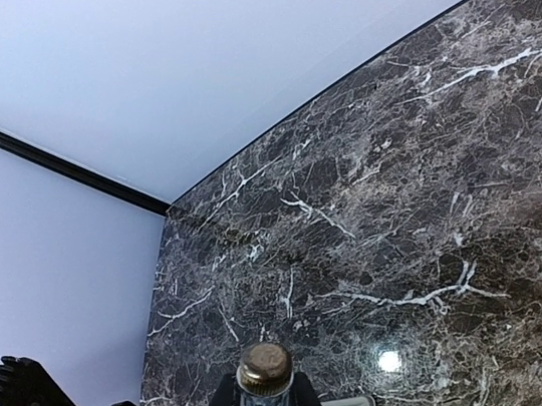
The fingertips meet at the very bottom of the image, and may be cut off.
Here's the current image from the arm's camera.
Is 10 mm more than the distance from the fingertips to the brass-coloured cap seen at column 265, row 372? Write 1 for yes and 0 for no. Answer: 0
